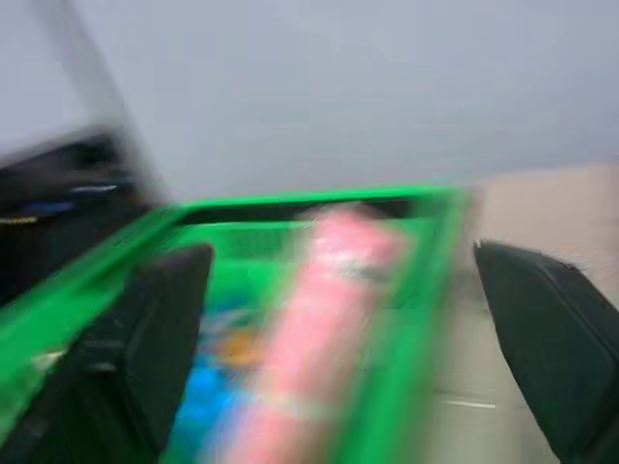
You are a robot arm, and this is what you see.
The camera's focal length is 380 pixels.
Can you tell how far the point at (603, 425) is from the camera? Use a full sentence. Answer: The photo places the point at (603, 425) at a depth of 6.0 centimetres.
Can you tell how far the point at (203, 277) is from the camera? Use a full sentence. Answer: The photo places the point at (203, 277) at a depth of 9.6 centimetres.
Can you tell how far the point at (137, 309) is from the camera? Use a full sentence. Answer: The photo places the point at (137, 309) at a depth of 6.6 centimetres.
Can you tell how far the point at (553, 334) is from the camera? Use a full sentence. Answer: The photo places the point at (553, 334) at a depth of 6.9 centimetres.
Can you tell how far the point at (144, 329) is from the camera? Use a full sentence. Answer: The photo places the point at (144, 329) at a depth of 6.3 centimetres.
